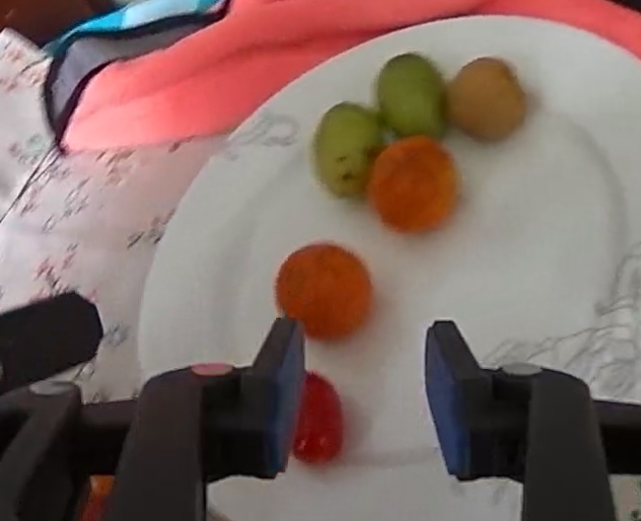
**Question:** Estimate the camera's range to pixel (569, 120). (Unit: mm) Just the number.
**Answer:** 235

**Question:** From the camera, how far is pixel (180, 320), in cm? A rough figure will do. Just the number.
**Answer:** 27

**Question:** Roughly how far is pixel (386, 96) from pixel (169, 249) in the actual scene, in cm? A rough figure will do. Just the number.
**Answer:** 10

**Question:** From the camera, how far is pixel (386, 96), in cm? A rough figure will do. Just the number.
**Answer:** 26

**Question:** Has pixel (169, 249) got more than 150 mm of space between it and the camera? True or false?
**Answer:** True.

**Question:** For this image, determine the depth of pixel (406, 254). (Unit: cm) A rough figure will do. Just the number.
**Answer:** 25

